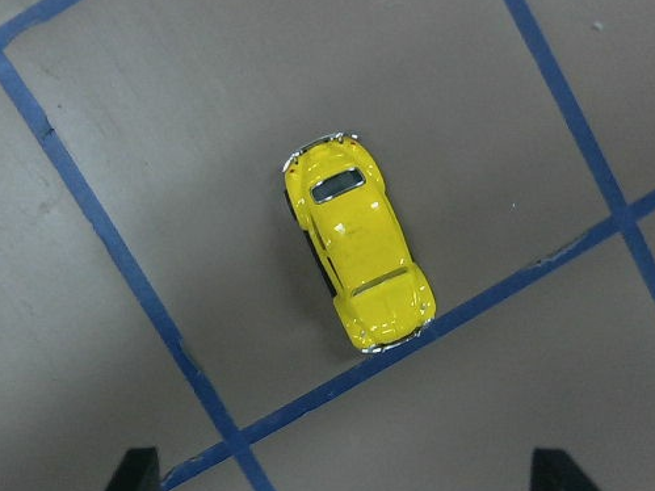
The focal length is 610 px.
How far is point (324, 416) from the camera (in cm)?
33.2
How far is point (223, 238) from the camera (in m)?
0.318
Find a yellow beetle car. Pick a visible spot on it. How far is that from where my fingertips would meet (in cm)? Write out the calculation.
Where the fingertips would meet: pixel (339, 465), depth ≈ 16.0 cm
Yellow beetle car: pixel (383, 299), depth ≈ 29.5 cm
Ahead = object depth - fingertip depth = 29.5 - 16.0 = 13.5 cm
Right of the fingertips ≈ 3.2 cm
Down from the fingertips ≈ -3.2 cm
Total distance = √(ahead² + right² + down²) = √(13.5² + 3.2² + (-3.2)²) = 14.2 cm
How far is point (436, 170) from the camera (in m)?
0.319
